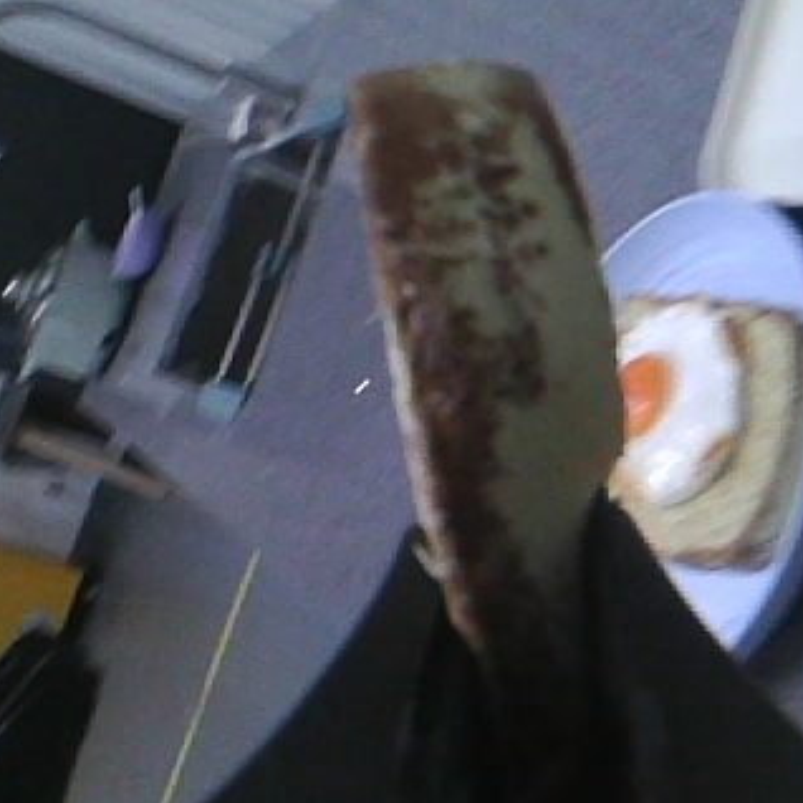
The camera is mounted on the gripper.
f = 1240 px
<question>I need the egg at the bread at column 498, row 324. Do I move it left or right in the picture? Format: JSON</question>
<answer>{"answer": "left"}</answer>
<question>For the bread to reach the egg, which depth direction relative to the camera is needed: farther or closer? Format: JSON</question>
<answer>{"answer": "farther"}</answer>
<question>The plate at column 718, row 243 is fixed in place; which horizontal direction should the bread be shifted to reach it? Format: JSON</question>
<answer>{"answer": "right"}</answer>
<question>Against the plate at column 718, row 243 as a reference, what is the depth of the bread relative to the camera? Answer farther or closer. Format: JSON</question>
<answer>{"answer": "closer"}</answer>
